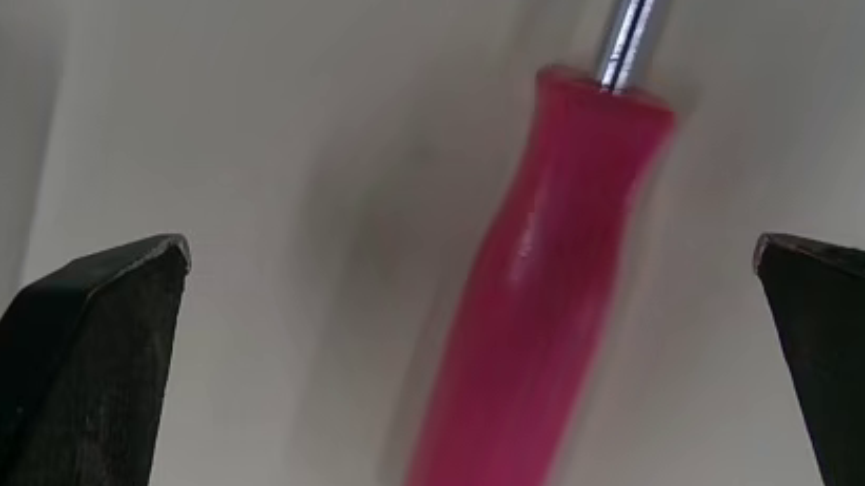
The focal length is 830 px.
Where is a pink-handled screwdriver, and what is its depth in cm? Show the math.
Position in the image: (522, 337)
Opposite edges: (536, 117), (653, 157)
Size in pixels = sqrt((653 - 536)**2 + (157 - 117)**2) = 124 px
True size ~ 1.6 cm
Distance = focal length * true size / size in pixels = 830 * 1.6 / 124 = 10.7 cm
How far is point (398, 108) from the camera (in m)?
0.120
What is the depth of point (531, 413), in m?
0.114
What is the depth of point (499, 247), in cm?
11.3
